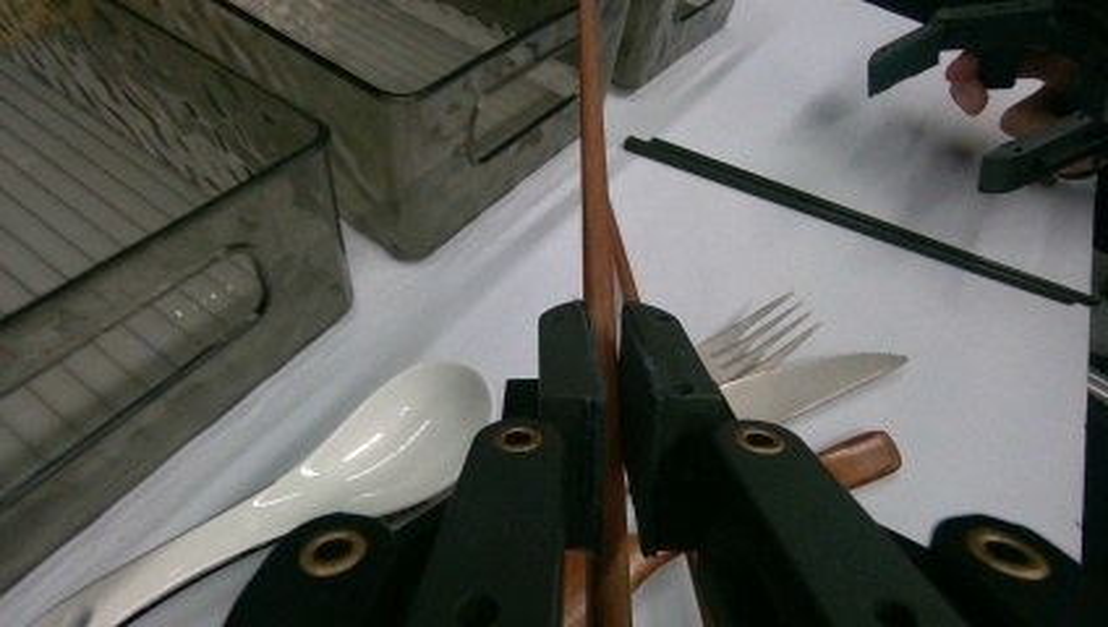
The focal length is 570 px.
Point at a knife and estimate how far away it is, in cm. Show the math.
Pixel: (787, 390)
Edges: (810, 362), (822, 402)
Span in the image = √((822 - 810)² + (402 - 362)²) = 42 px
Actual span ≈ 1.6 cm
Distance = focal length × actual span / span in the image = 570 × 1.6 / 42 = 21.7 cm
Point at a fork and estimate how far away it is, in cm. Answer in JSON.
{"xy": [733, 351], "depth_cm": 23.0}
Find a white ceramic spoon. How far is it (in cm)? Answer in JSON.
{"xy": [385, 463], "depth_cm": 17.4}
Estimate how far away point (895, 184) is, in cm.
32.1
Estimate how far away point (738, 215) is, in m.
0.282
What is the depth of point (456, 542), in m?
0.055
